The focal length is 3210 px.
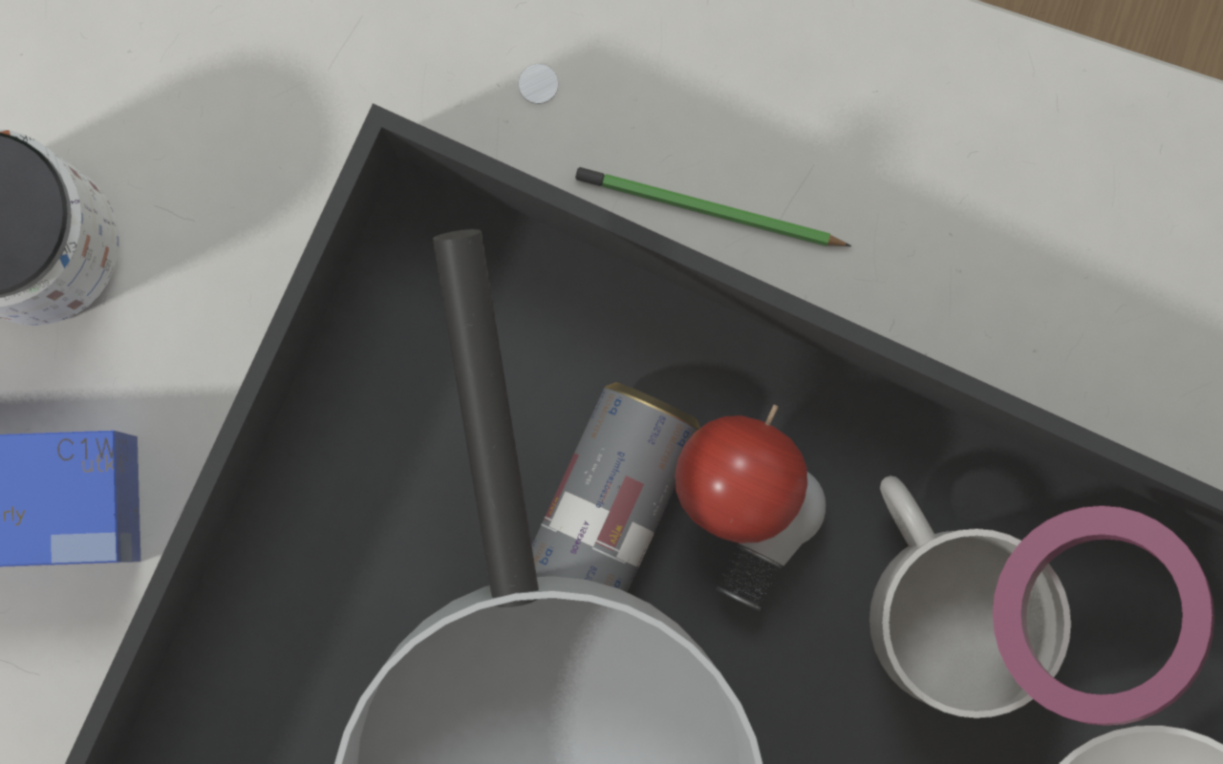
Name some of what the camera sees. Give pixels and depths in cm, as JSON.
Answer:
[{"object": "coin", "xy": [538, 83], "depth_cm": 164.9}, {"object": "can", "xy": [613, 489], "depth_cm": 158.3}]

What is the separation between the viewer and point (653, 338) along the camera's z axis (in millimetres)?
1640

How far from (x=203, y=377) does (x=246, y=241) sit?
7.3cm

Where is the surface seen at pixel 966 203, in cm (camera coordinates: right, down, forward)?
(18.2, -9.1, 164.7)

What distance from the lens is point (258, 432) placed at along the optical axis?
1591mm

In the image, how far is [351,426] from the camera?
1638mm

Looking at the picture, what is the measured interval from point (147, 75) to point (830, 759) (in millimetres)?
495

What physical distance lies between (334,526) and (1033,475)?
357 mm

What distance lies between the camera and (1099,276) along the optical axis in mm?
1645

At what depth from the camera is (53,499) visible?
1.561 meters

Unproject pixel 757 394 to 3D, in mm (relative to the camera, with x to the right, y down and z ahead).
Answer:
(74, 7, 1639)

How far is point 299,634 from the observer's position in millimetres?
1632

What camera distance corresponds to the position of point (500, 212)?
5.394 ft

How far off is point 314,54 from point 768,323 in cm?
27.2

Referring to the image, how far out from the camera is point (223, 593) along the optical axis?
163.3 cm
